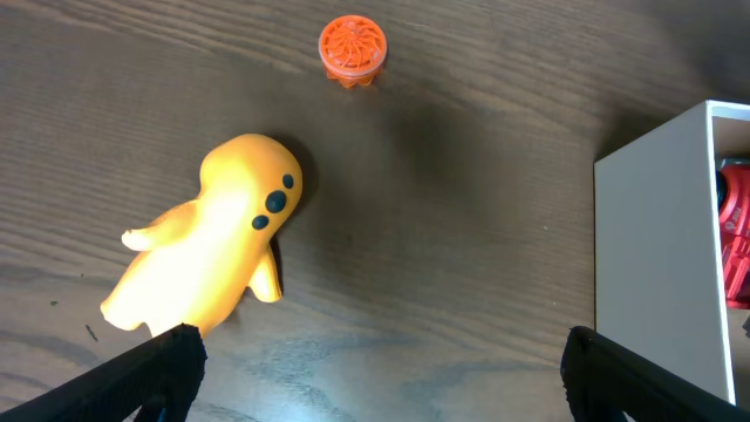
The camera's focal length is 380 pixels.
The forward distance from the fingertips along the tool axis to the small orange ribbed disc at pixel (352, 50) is 24 centimetres.
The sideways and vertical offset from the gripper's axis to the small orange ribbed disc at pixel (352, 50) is 2 centimetres left and 6 centimetres up.
